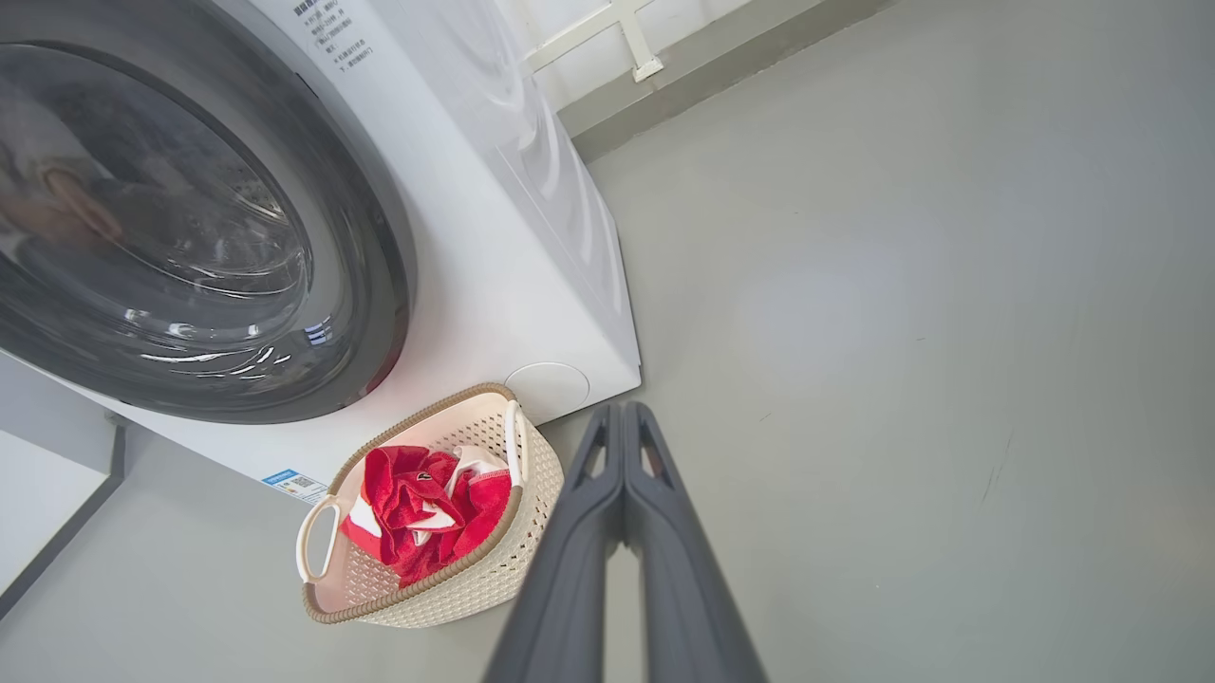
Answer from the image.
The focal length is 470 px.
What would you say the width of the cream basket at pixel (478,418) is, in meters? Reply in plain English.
The cream basket at pixel (478,418) is approximately 0.292 m in width.
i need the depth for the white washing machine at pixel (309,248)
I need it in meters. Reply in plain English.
The distance between the lens and the white washing machine at pixel (309,248) is 0.385 m.
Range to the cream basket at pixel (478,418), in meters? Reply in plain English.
The distance between the lens and the cream basket at pixel (478,418) is 0.560 m.
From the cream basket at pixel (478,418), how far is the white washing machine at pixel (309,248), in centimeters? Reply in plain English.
Taking depth into account, the cream basket at pixel (478,418) and the white washing machine at pixel (309,248) are 26.3 cm apart.
